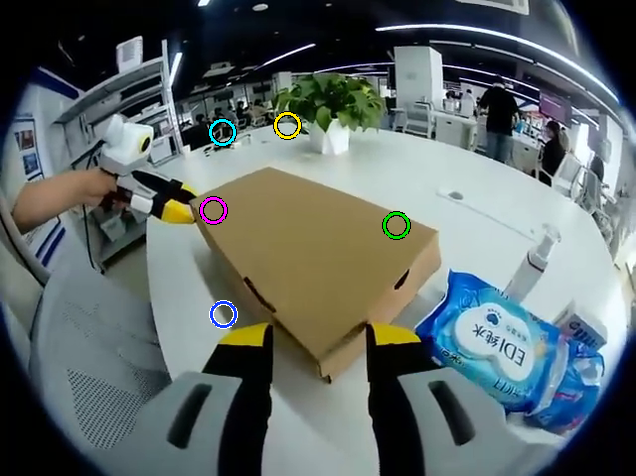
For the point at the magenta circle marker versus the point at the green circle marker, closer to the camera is the point at the green circle marker.
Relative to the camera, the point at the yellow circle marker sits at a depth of 148 centimetres.
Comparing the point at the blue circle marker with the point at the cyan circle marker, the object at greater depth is the point at the cyan circle marker.
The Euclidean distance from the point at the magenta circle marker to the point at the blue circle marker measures 13 centimetres.
